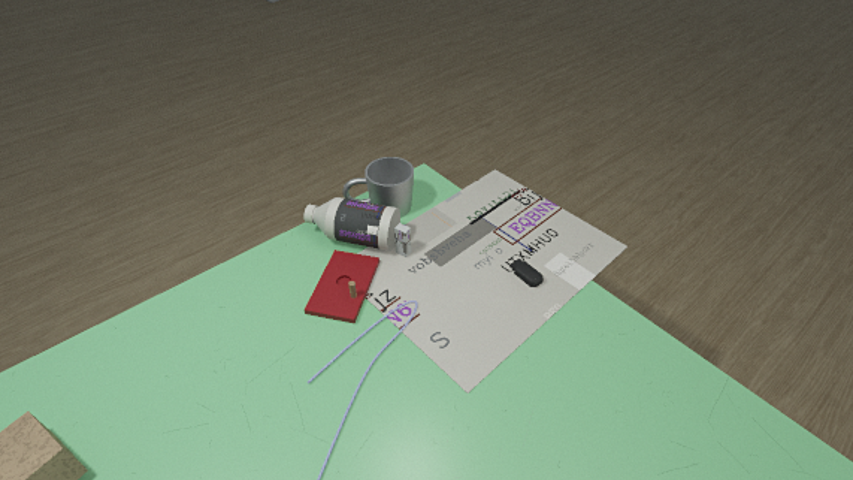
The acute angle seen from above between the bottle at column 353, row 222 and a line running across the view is 15 degrees.
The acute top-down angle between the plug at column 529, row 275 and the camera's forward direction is 39 degrees.
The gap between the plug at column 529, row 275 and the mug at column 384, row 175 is 201 mm.
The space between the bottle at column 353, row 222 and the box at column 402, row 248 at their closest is 7 mm.
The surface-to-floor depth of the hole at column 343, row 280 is 5 mm.
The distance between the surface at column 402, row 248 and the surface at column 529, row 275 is 195 mm.
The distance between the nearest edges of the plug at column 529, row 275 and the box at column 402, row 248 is 154 mm.
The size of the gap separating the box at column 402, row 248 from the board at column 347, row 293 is 30 mm.
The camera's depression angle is 44 degrees.
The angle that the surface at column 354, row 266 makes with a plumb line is 90 degrees.
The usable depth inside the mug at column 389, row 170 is 75 mm.
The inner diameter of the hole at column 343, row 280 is 22 mm.
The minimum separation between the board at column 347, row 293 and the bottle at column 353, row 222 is 14 mm.
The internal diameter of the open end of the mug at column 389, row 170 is 73 mm.
